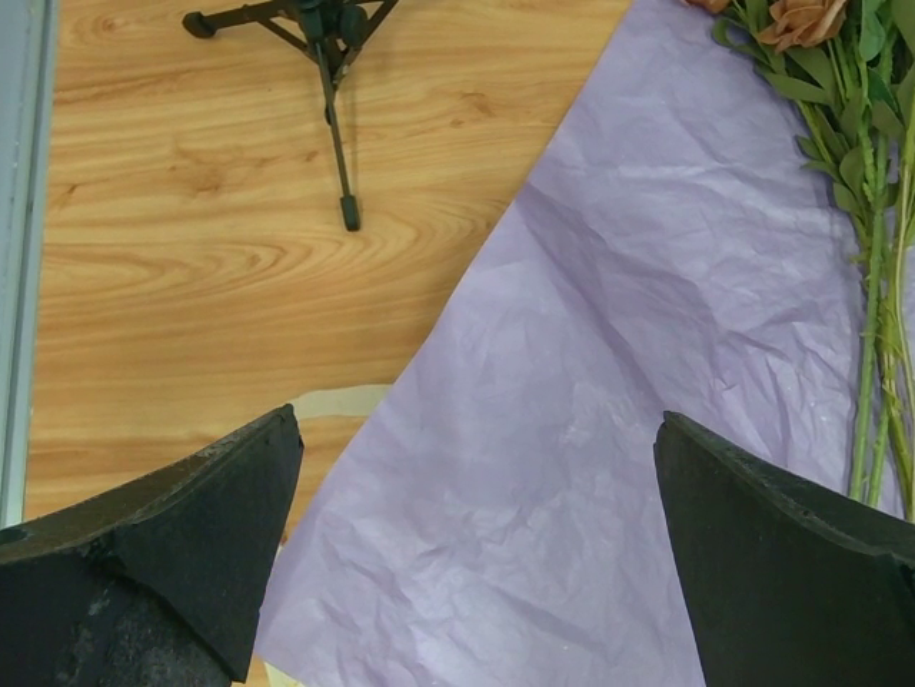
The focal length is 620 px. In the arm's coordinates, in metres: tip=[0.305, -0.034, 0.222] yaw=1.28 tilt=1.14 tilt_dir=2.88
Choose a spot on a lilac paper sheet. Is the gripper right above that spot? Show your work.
Lilac paper sheet: pixel (655, 296)
Going straight down, the gripper lands at: (497, 465)
Error right in the picture ≈ 0.089 m
Error up in the picture ≈ 0.099 m
Picture right, in the arm's axes = (cos(yaw), sin(yaw)) = (cos(1.28), sin(1.28)) = (0.287, 0.958)
Picture up, in the arm's axes = (-sin(yaw), cos(yaw)) = (-0.958, 0.287)
Move = error right × picture right + error up × picture up = 0.089 × (0.287, 0.958) + 0.099 × (-0.958, 0.287) = (-0.069, 0.114) m
Target = tip + move = (0.305, -0.034) + (-0.069, 0.114) = (0.236, 0.080) m
Length of the move = √((-0.069)² + 0.114²) = 0.133 m
Lined up (within 0.02 m)? 0.133 ≥ 0.02, so no
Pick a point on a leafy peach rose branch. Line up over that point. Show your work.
Leafy peach rose branch: pixel (865, 60)
Going straight down, the gripper lands at: (497, 465)
Error right in the picture ≈ 0.207 m
Error up in the picture ≈ 0.226 m
Picture right, in the arm's axes = (cos(yaw), sin(yaw)) = (cos(1.28), sin(1.28)) = (0.287, 0.958)
Picture up, in the arm's axes = (-sin(yaw), cos(yaw)) = (-0.958, 0.287)
Move = error right × picture right + error up × picture up = 0.207 × (0.287, 0.958) + 0.226 × (-0.958, 0.287) = (-0.157, 0.263) m
Target = tip + move = (0.305, -0.034) + (-0.157, 0.263) = (0.148, 0.229) m
Length of the move = √((-0.157)² + 0.263²) = 0.306 m
Lined up already (within 0.02 m)? 0.306 ≥ 0.02, so no
